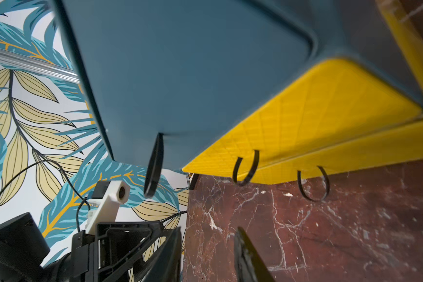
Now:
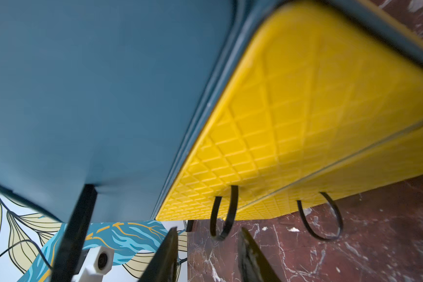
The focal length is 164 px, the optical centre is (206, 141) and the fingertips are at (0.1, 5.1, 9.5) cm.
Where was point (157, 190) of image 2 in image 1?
[202, 144]
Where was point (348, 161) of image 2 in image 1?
[345, 144]
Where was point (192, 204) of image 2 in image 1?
[217, 160]
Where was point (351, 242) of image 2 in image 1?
[331, 206]
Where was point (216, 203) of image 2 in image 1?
[238, 162]
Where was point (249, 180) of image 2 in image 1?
[269, 148]
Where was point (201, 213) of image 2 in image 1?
[219, 170]
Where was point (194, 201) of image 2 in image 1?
[220, 159]
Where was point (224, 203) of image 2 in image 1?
[243, 163]
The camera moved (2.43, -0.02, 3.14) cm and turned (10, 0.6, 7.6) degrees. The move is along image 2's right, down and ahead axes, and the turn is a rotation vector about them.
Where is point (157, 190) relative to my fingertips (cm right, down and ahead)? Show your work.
Match in image 1: (202, 144)
Lens distortion: small
With the camera's turn undone = (202, 144) rotated by (-10, -0.6, -7.6) degrees = (203, 174)
Shift in x = 203 - 157 = 46 px
Pixels from centre = 203 - 206 = -3 px
Depth = (focal length * move right - pixels from centre * move ahead) / shift = (164 * 2.43 - (-3) * 3.14) / 46 = (398.52 - (-9.42)) / 46 = 407.94 / 46 = 8.9 cm
Right of the camera ~ -2.6 cm
Down from the camera ~ 2.5 cm
From the fingertips = (right, down, depth) - fingertips = (-2.6, 2.5, 8.9) - (0.1, 5.1, 9.5) = (-2.7, -2.6, -0.6) cm
Would closing now pinch that exact spot? no
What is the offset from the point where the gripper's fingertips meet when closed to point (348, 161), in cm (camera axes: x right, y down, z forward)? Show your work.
Match in image 1: (345, 144)
Lens distortion: small
With the camera's turn undone = (345, 144) rotated by (-10, -0.6, -7.6) degrees = (344, 154)
Shift in y = 154 - 161 = -7 px, too small to triangulate
Depth ~ 7.9 cm
Right of the camera = (x - centre x) * depth / focal length = (348 - 206) * 7.9 / 164 = 6.8 cm
Down from the camera = (y - centre y) * depth / focal length = (161 - 141) * 7.9 / 164 = 1.0 cm
From the fingertips = (right, down, depth) - fingertips = (6.8, 1.0, 7.9) - (0.1, 5.1, 9.5) = (6.7, -4.1, -1.6) cm
Would closing now pinch that exact spot? no
